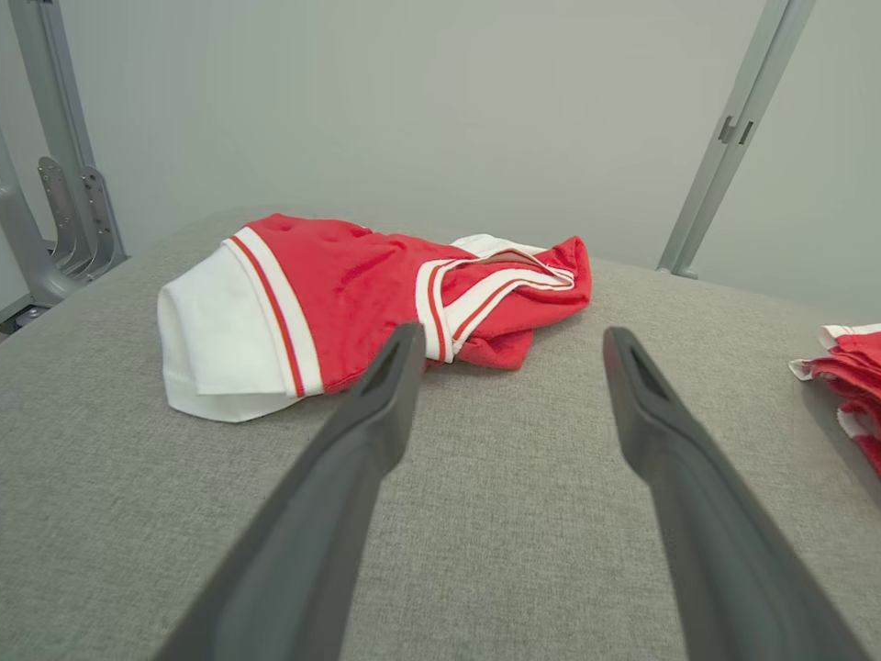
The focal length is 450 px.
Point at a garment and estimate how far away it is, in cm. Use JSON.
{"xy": [282, 315], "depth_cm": 22.3}
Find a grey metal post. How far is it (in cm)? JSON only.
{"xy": [49, 287], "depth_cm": 63.8}
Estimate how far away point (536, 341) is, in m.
0.306
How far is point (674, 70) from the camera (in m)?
0.615
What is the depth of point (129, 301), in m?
0.285
